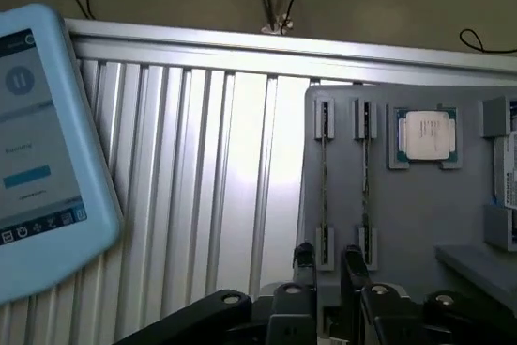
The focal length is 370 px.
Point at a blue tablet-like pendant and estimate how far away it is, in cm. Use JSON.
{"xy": [39, 145], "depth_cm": 29.6}
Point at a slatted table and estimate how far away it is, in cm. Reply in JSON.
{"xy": [212, 174], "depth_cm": 33.4}
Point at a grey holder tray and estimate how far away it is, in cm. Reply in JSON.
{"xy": [409, 211], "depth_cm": 32.5}
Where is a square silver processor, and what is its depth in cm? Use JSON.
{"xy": [427, 136], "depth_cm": 31.4}
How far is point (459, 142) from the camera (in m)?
0.32
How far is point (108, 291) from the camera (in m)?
0.33
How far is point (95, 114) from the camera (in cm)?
33.8
